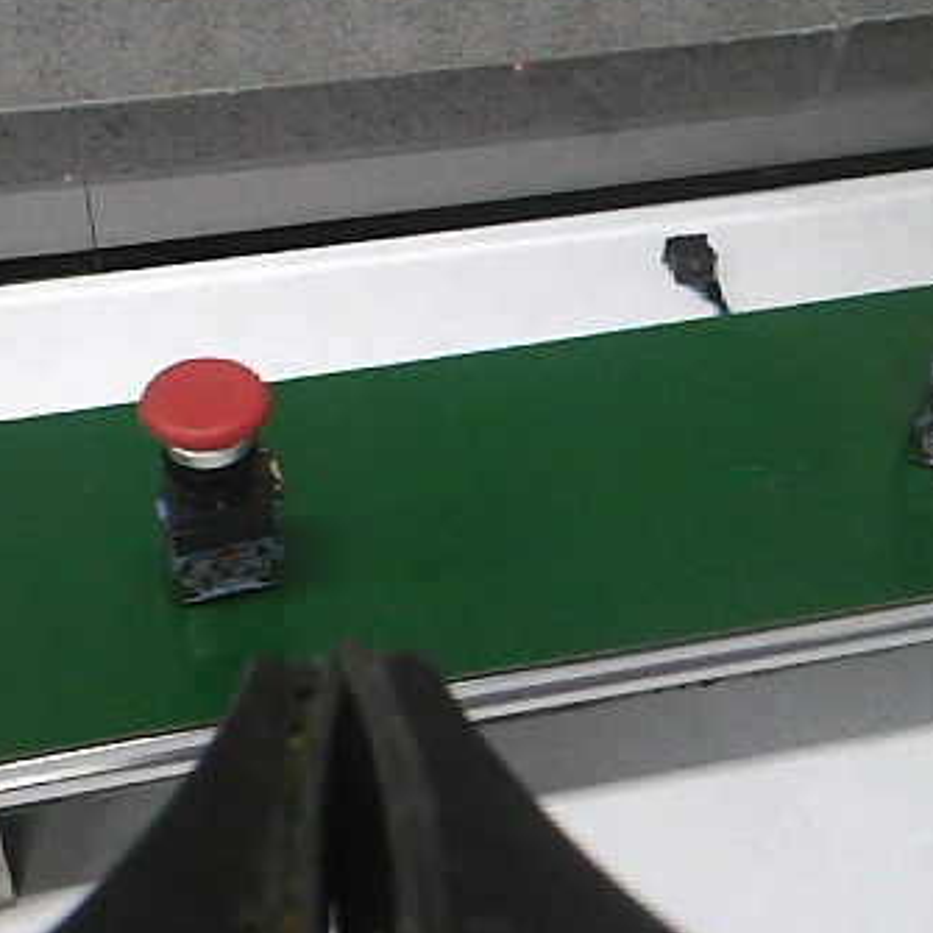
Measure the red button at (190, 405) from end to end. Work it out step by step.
Real span ≈ 3.8 cm
Opposite edges: (140, 405), (268, 405)
Span in pixels = 268 − 140 = 128 px
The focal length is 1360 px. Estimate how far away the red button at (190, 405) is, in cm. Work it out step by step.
Distance from the camera = focal length × real span / span in pixels = 1360 × 3.8 / 128 = 40.4 cm
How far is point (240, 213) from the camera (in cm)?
68.2
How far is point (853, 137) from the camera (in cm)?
72.0
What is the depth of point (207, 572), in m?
0.429
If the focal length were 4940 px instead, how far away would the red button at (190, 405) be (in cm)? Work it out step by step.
Distance from the camera = focal length × real span / span in pixels = 4940 × 3.8 / 128 = 146.7 cm
